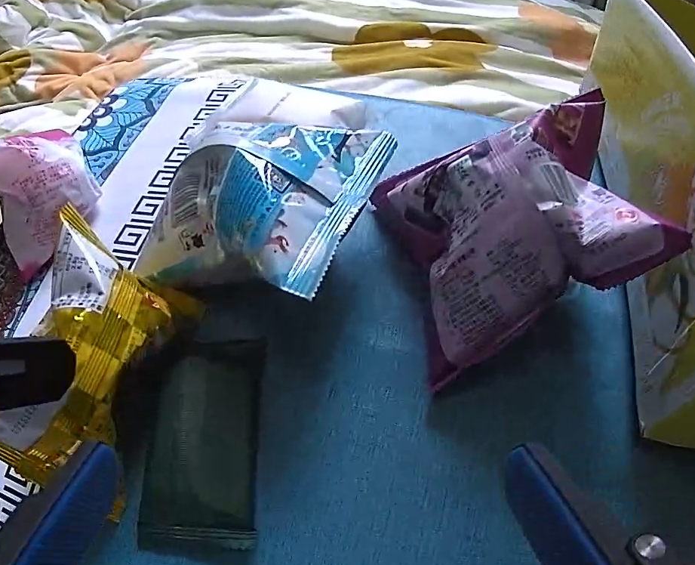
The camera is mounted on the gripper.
Query: Is the point at (609, 349) less than 9 cm from the camera?
Result: no
Query: So is the point at (222, 382) further from the camera than 46 cm, would you say?
Result: no
Query: Depth-wise, how much farther is the point at (93, 28) than the point at (677, 209), in centimeters? Roughly is fine.
Result: 63 cm
Query: How far apart, point to point, are the point at (609, 349) and the point at (378, 514), in centimeters? Roughly is fine.
Result: 14 cm
Query: What is the distance between the camera and the point at (341, 136), in centimeters? Roughly is fine.
Result: 22 cm
Query: If you measured straight from the point at (341, 136) to the point at (222, 382) with a ruler, what would you get, in centimeters? Roughly is fine.
Result: 13 cm
Query: What distance separates the point at (677, 209) from the point at (207, 485), in centimeters? Roughly is fine.
Result: 24 cm
Query: what depth is the point at (207, 485) at
(in centimeters) Roughly is fine.
Result: 17 cm
